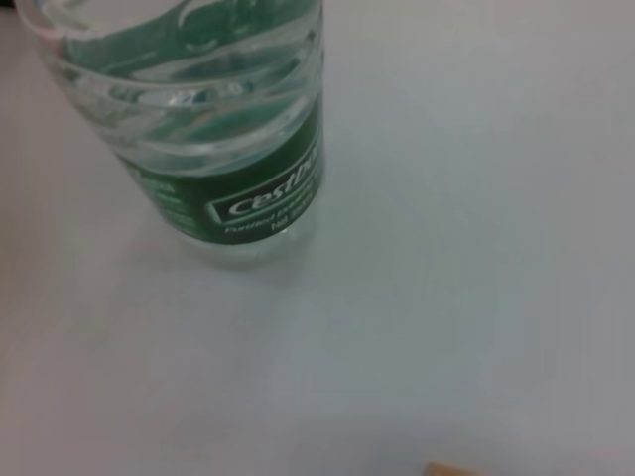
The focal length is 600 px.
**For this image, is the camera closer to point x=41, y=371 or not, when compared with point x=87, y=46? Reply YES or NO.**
NO

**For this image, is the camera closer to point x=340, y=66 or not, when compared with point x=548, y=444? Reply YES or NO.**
NO

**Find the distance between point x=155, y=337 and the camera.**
The depth is 21.2 cm.

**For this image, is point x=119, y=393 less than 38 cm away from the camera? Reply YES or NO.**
YES

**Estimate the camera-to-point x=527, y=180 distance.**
I'd estimate 22.6 cm.

